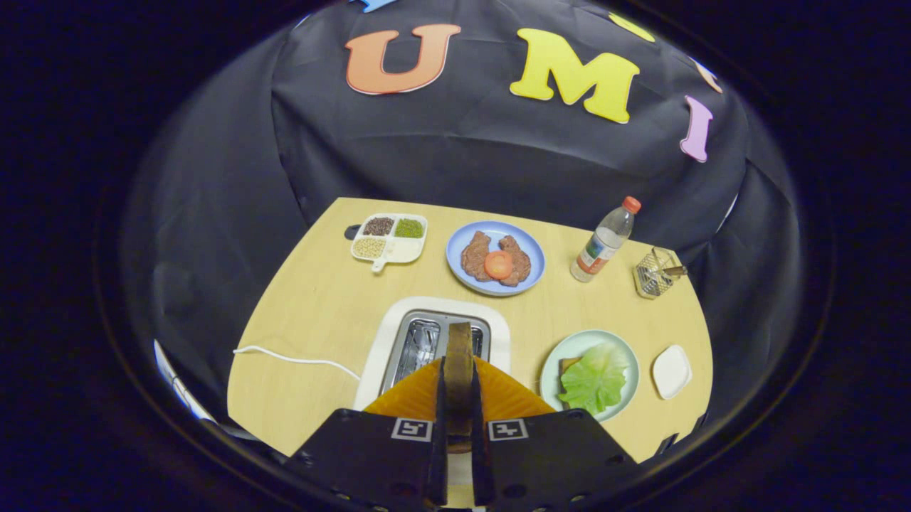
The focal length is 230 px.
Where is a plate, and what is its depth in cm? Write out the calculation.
Location: (495, 228)
Edges: (446, 248), (544, 268)
Apparent size = √((544 − 446)² + (268 − 248)²) = 100 px
Actual size ≈ 20.6 cm
Distance = focal length × actual size ÷ apparent size = 230 × 20.6 ÷ 100 = 47.4 cm
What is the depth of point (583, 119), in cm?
45.0
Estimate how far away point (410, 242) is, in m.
0.465
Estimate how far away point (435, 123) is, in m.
0.516
